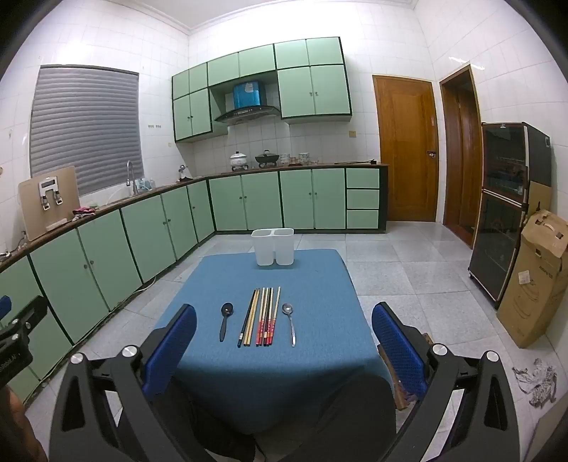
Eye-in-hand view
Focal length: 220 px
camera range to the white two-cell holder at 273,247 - 80 cm
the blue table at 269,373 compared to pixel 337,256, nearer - The blue table at 269,373
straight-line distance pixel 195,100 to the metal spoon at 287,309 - 295 cm
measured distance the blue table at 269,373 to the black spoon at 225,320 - 21 cm
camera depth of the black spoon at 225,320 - 55 cm
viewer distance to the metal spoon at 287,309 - 57 cm
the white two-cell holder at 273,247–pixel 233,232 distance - 214 cm
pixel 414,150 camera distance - 236 cm
